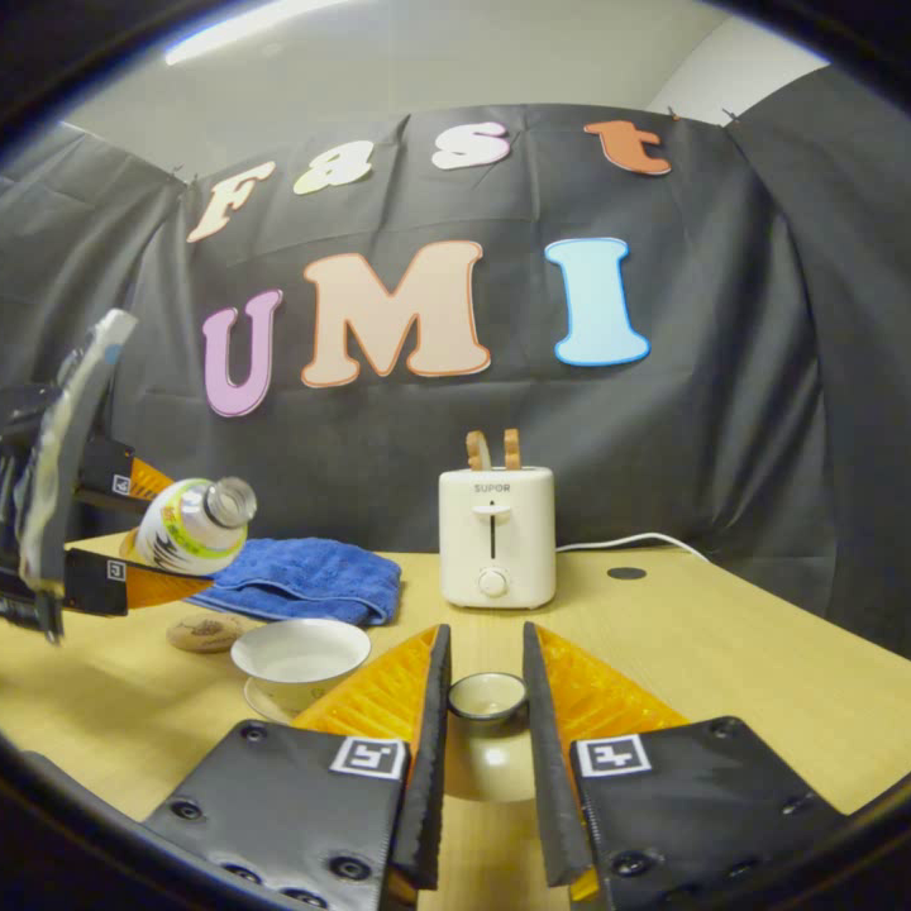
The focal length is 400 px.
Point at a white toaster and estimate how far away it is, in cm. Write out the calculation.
Pixel: (497, 510)
Edges: (439, 539), (554, 537)
Size in the image = √((554 - 439)² + (539 - 537)²) = 115 px
Real size ≈ 13.6 cm
Distance = focal length · real size / size in the image = 400 · 13.6 / 115 = 47.3 cm
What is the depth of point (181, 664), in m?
0.24
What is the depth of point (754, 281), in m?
0.67
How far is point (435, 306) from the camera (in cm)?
76.5
